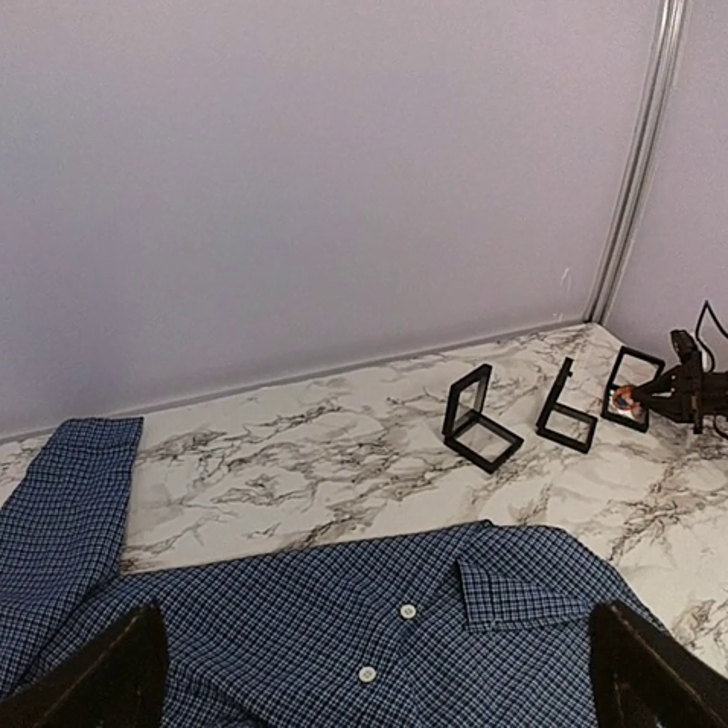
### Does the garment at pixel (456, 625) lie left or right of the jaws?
From what I can see, right.

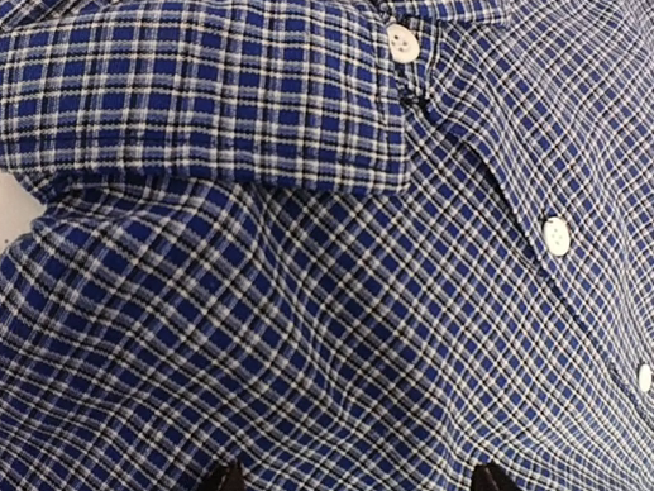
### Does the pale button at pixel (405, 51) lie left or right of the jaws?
From what I can see, right.

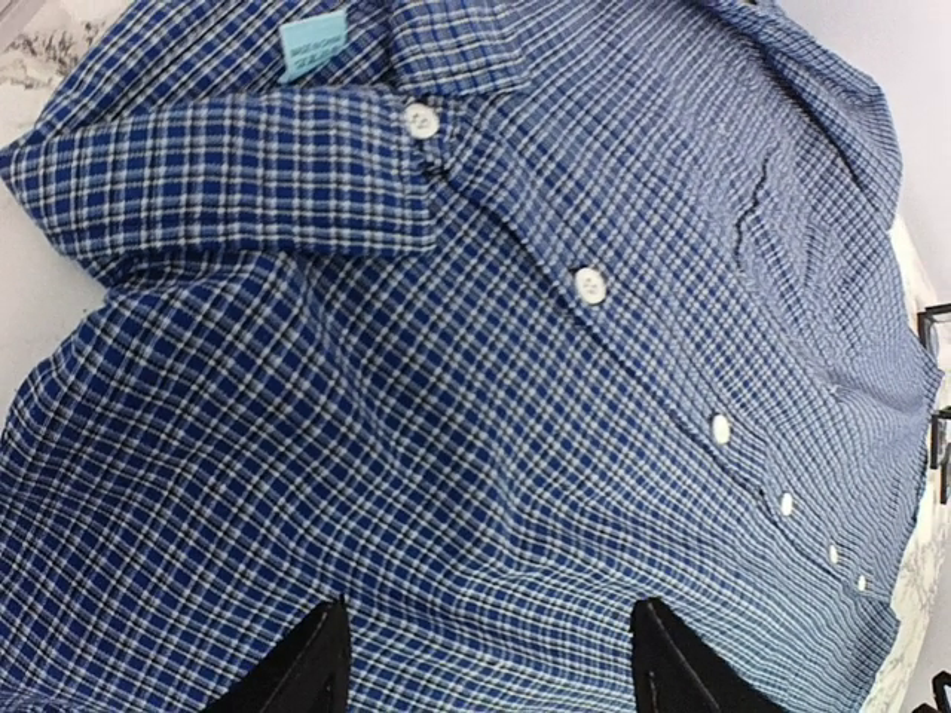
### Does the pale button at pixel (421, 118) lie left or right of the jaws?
From what I can see, left.

